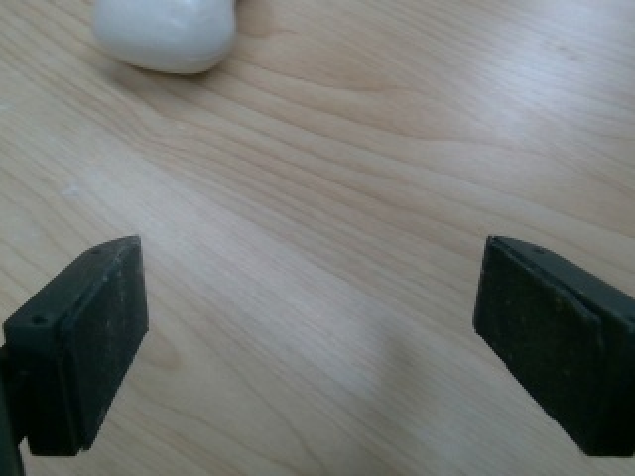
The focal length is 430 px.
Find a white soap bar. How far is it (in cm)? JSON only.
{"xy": [165, 34], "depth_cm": 14.2}
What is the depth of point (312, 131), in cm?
15.7
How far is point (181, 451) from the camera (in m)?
0.109
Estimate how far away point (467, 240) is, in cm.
14.0
